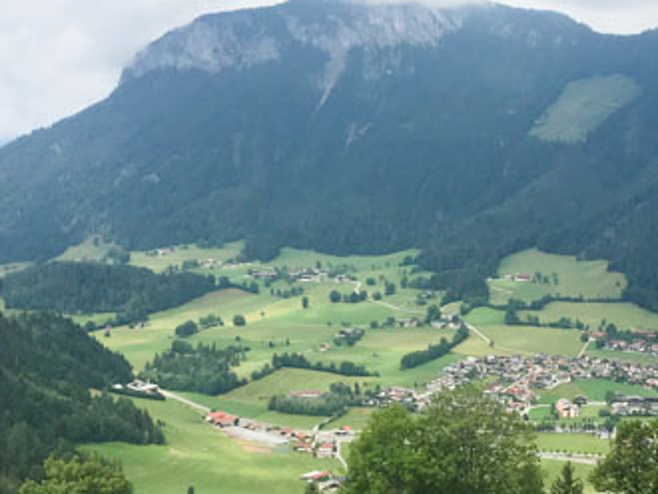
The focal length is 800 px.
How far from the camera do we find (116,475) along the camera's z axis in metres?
58.3

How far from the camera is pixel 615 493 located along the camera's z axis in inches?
1512

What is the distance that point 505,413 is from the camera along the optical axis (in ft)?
141

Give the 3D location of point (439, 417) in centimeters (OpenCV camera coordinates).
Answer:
(605, 943, 4219)

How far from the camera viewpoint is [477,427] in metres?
41.7

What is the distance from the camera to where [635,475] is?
37.8 m

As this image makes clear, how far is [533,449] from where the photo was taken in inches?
1704

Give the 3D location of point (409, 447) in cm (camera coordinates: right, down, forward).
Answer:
(428, 1063, 4076)

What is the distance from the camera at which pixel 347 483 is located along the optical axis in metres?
41.3

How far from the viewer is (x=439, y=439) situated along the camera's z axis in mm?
41235

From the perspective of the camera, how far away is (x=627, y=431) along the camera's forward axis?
124 ft
